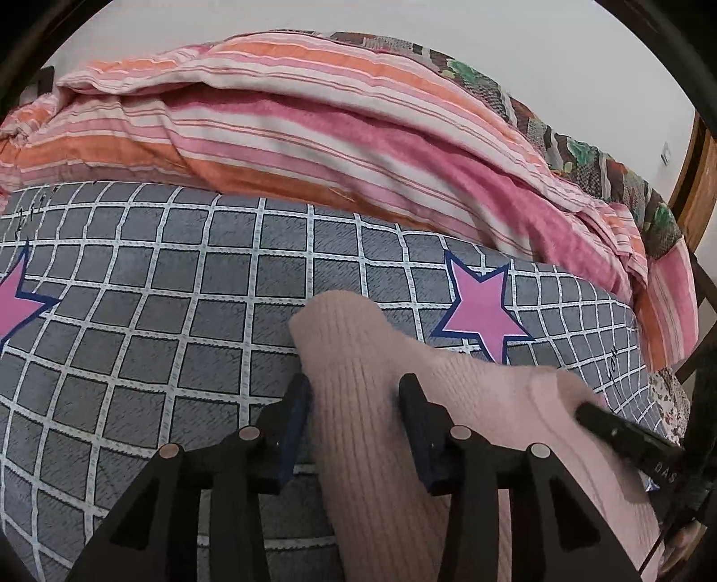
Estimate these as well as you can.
Looking at this photo, is pixel (x=300, y=481) or pixel (x=186, y=366) farther from where the picture was taken? Answer: Pixel (x=186, y=366)
Camera-to-pixel (x=499, y=189) range? A rough figure will do. Answer: 24 cm
Which one is more distant from the lens: pixel (x=395, y=504) or pixel (x=146, y=305)? Answer: Pixel (x=146, y=305)
Depth of pixel (x=345, y=455) from the viewer? A rough figure will do. Answer: 9 cm
distance camera pixel (x=270, y=346)
A rough figure will do. Answer: 17 cm
I need the actual distance from pixel (x=186, y=366) to pixel (x=499, y=189), not the on-screen one. A rough figure will do. Answer: 31 cm
how far away is pixel (x=395, y=504) from pixel (x=146, y=305)
A rough figure will do. Answer: 19 cm
